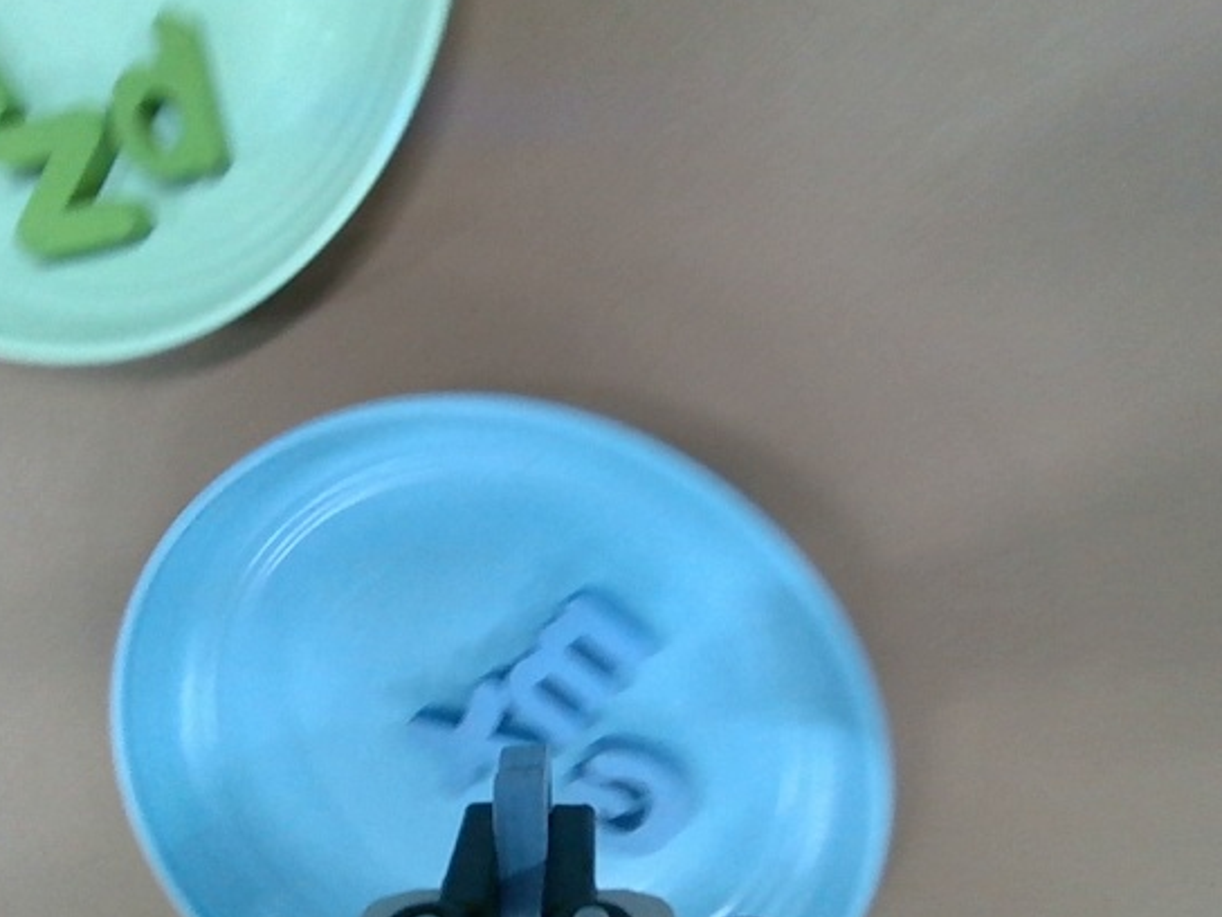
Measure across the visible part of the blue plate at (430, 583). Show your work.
Actual span ≈ 19.3 cm
Edges: (115, 670), (870, 677)
Span in pixels = sqrt((870 - 115)^2 + (677 - 670)^2) = 755 px
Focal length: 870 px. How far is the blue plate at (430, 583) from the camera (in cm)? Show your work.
Distance from the camera = focal length * actual span / span in pixels = 870 * 19.3 / 755 = 22.2 cm
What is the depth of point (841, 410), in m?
0.208
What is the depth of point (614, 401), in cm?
21.5
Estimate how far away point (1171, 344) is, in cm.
19.3
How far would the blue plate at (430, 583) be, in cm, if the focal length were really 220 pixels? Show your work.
Distance from the camera = focal length * actual span / span in pixels = 220 * 19.3 / 755 = 5.6 cm
